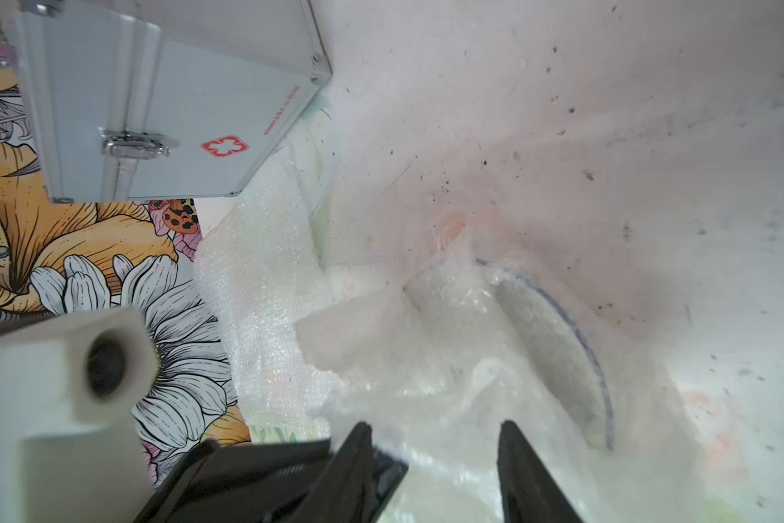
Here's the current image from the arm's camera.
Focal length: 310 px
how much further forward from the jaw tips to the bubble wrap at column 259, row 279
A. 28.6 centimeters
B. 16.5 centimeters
A. 28.6 centimeters
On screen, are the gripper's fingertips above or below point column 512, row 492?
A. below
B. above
B. above
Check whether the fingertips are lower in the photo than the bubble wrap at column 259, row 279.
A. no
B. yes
B. yes
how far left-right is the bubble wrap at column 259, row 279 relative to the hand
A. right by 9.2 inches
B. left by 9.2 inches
B. left by 9.2 inches
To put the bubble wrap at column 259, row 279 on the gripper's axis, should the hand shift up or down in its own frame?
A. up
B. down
B. down
